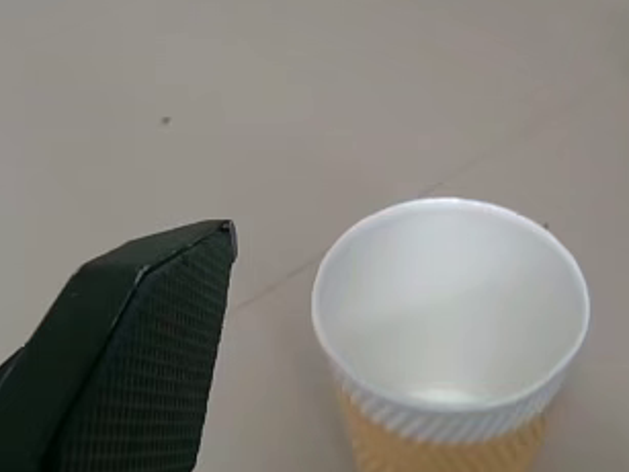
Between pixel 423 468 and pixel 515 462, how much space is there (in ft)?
0.096

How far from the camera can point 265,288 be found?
0.342m

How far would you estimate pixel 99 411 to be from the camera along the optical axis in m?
0.069

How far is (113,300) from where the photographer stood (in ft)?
0.251

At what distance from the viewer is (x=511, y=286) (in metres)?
0.239

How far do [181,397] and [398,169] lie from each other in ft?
1.017

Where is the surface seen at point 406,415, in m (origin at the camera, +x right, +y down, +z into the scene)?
(0.023, 0.043, 0.197)

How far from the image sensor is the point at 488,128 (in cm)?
40.4

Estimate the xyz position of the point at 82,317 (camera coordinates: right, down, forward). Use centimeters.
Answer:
(-2.0, 0.7, 7.5)

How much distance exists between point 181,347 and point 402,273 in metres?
0.162

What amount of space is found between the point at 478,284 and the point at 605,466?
0.082 metres

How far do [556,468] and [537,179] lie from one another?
0.496 ft

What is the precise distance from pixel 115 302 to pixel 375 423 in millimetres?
143

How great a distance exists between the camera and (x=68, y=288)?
0.080 m

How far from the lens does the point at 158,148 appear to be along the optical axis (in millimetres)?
418

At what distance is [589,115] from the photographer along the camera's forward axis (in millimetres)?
404

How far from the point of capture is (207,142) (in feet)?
1.368

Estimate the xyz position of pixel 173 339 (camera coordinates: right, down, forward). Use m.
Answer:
(-0.014, 0.010, 0.085)
